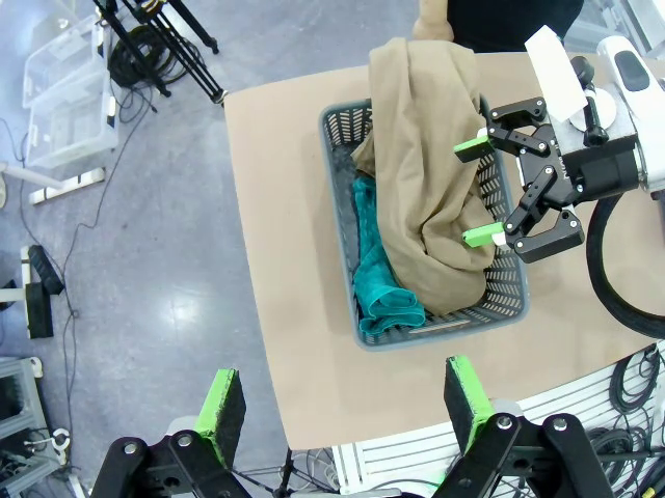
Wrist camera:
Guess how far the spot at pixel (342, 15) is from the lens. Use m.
1.483 metres
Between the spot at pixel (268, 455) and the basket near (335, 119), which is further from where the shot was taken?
the spot at pixel (268, 455)
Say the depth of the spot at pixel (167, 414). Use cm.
142.6 centimetres
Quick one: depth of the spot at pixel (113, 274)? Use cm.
146.7 centimetres
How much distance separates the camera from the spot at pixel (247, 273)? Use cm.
144.1 centimetres
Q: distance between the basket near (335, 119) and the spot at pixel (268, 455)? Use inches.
55.9 inches
